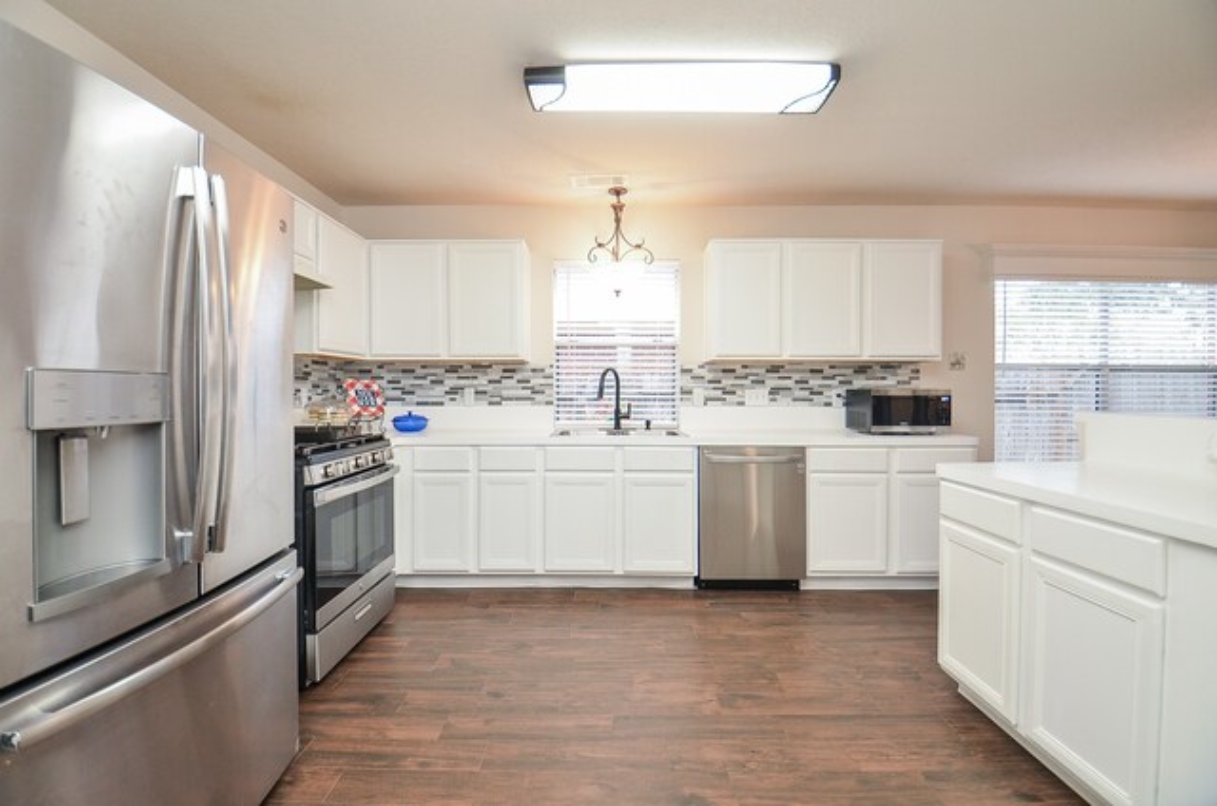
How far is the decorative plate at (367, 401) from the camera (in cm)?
303.3
